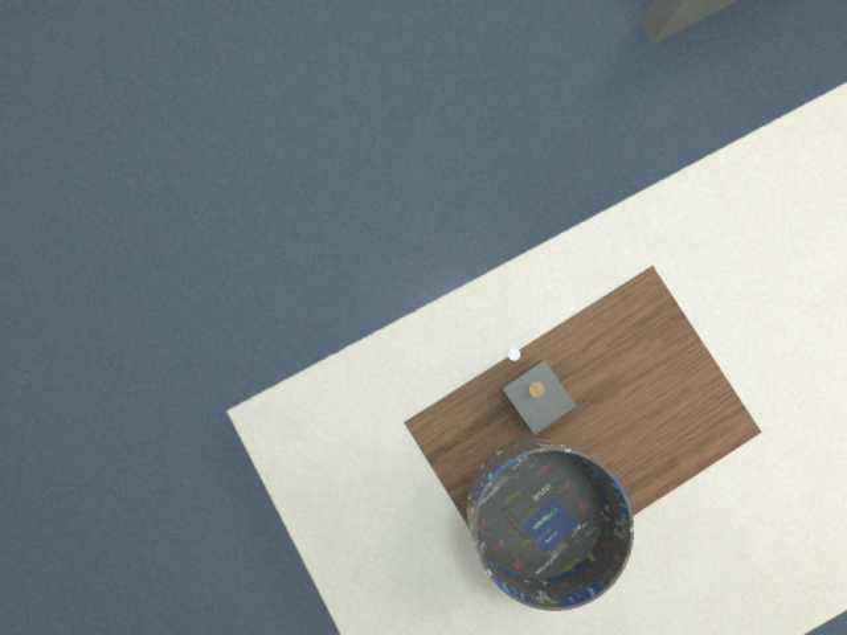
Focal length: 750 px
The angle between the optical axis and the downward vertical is 5 deg.
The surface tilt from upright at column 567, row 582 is 0 deg.
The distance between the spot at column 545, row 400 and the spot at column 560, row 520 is 18.4cm.
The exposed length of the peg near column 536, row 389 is 1.1cm.
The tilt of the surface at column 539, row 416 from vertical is 90 deg.
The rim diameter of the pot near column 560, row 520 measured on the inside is 19.9cm.
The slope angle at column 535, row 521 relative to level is 0 deg.
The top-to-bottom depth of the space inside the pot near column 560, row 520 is 13.7cm.
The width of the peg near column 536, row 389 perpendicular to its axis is 2.2cm.
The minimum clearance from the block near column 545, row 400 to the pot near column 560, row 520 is 0.9cm.
